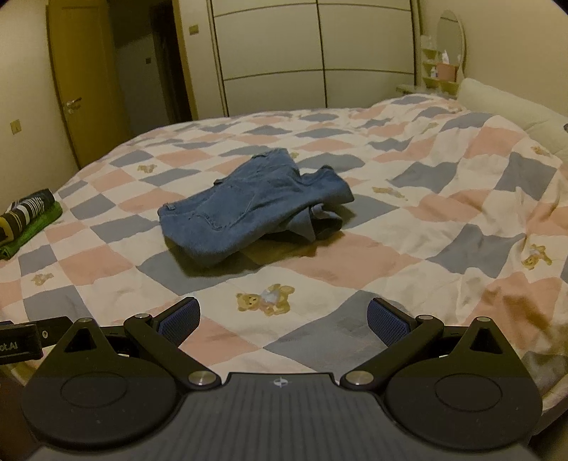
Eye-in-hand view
### Of the two, the spot at (111, 426) and the spot at (335, 184), which one is farther back? Reply in plain English.
That's the spot at (335, 184).

### what is distance between the spot at (281, 239) and the spot at (111, 426)
(Unit: centimetres) Reply in plain English.
Close to 39.8 cm.

### Is the spot at (282, 270) at less than 59 cm from the camera?
Yes.

### Compared with the spot at (281, 239), is the spot at (184, 150) closer to the camera?
No.

